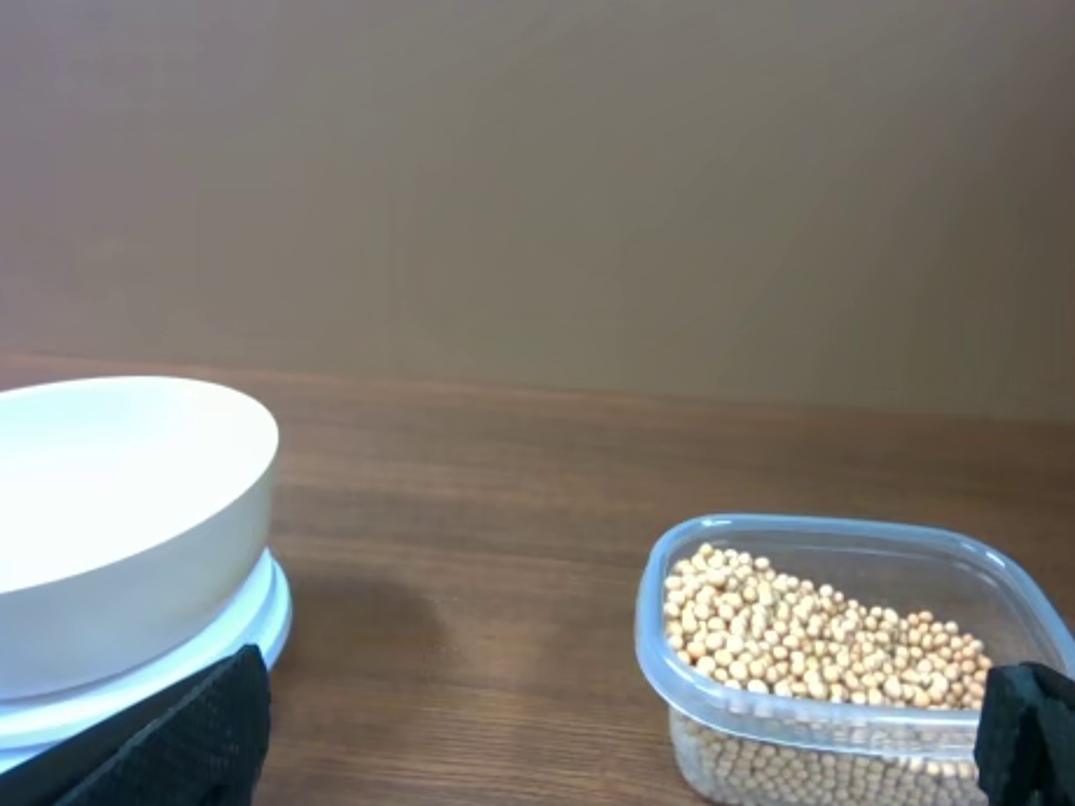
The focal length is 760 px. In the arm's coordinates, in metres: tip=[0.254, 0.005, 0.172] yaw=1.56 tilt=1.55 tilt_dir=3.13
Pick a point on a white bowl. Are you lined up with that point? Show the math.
White bowl: at (87, 482)
Spot straight below the gripper: below the picture
Offset right in the picture: about -0.261 m
Offset up in the picture: about 0.239 m
Picture right, in the arm's axes = (cos(yaw), sin(yaw)) = (cos(1.56), sin(1.56)) = (0.011, 1.000)
Picture up, in the arm's axes = (-sin(yaw), cos(yaw)) = (-1.000, 0.011)
Move = offset right * picture right + offset up * picture up = -0.261 * (0.011, 1.000) + 0.239 * (-1.000, 0.011) = (-0.242, -0.258) m
Target = tip + move = (0.254, 0.005) + (-0.242, -0.258) = (0.012, -0.253) m
Length of the move = sqrt((-0.242)^2 + (-0.258)^2) = 0.354 m
Lined up (within 0.02 m)? 0.354 >= 0.02, so no
